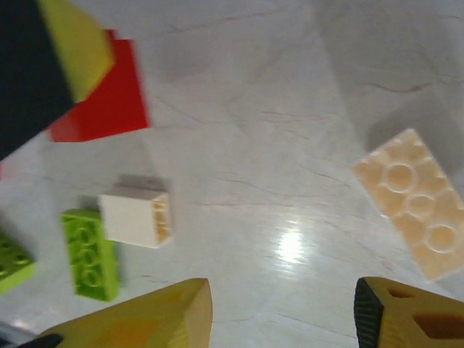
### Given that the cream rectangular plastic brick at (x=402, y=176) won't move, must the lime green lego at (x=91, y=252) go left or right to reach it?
right

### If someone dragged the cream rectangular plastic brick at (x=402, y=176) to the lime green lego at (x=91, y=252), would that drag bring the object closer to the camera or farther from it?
farther

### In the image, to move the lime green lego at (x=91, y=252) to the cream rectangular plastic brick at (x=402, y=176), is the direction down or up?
up

